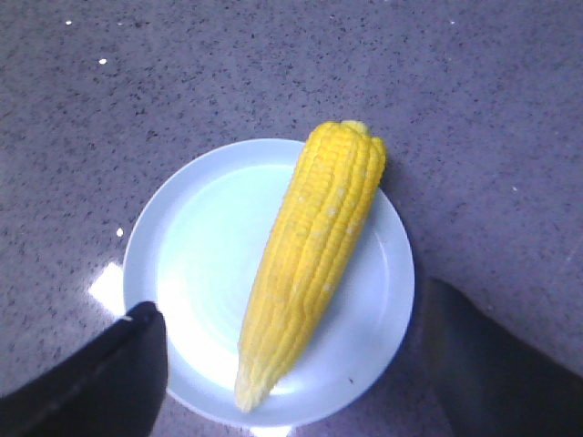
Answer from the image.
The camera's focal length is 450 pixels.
distance, fingertips to the corn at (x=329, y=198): 6 inches
